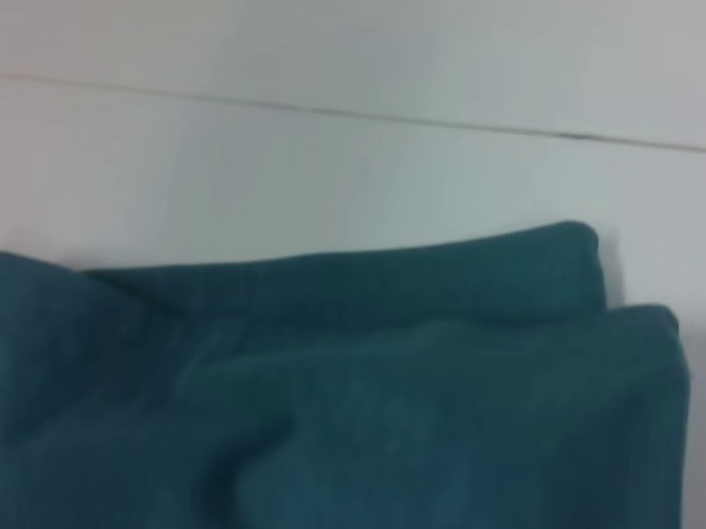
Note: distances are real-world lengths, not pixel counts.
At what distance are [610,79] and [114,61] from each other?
0.810ft

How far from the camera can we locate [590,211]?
0.300 metres

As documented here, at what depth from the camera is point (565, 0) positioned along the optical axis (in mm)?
363

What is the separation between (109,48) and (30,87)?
45 mm

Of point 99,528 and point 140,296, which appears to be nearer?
point 99,528

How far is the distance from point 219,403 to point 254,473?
0.031m

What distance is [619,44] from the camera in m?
0.341

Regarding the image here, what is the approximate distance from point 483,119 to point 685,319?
12.0 cm

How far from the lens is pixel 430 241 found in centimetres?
30.9

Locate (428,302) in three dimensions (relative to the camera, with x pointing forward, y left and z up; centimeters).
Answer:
(28.8, -2.8, -1.4)

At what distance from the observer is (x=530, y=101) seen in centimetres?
33.6

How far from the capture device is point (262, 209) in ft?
1.107

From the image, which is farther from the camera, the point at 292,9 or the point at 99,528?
the point at 292,9

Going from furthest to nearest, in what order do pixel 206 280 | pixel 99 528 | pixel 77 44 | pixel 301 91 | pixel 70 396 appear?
1. pixel 77 44
2. pixel 301 91
3. pixel 206 280
4. pixel 70 396
5. pixel 99 528

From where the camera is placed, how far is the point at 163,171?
36.3cm

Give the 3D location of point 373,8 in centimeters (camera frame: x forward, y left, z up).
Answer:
(39.0, -1.0, 12.6)

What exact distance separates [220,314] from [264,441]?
70mm

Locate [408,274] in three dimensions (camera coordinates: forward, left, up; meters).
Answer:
(0.293, -0.021, -0.004)

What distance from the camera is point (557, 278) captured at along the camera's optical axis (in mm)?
279

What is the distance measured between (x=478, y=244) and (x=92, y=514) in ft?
0.526

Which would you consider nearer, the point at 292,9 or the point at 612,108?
the point at 612,108

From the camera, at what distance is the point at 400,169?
332mm

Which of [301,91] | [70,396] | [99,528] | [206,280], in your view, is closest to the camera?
[99,528]
